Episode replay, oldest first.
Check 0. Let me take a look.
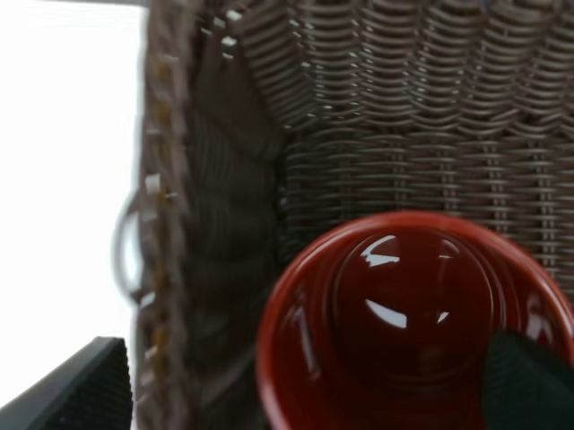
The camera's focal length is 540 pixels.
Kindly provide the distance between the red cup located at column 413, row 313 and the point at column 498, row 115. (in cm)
Looks like 8.9 centimetres.
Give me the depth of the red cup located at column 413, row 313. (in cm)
It's 21.8 centimetres away.
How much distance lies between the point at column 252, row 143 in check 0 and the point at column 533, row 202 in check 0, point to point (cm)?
About 12.3 centimetres.
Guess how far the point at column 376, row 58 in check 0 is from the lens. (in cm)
Roughly 20.1 centimetres.
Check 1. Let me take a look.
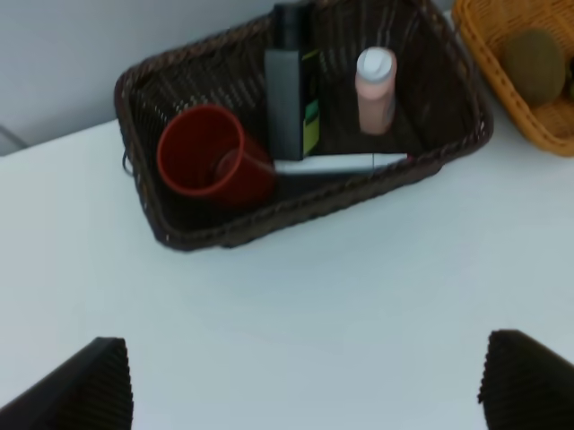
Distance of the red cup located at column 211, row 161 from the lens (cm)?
I'd say 52.5 centimetres.
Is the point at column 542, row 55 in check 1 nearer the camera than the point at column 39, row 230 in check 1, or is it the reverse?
I'd say the point at column 542, row 55 in check 1.
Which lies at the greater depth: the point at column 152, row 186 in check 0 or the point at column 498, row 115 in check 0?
The point at column 498, row 115 in check 0 lies farther out.
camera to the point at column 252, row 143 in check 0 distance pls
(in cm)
It's 21.8 centimetres away.
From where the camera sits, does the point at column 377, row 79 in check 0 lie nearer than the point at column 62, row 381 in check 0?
nope
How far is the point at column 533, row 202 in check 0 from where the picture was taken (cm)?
23.5 centimetres from the camera.
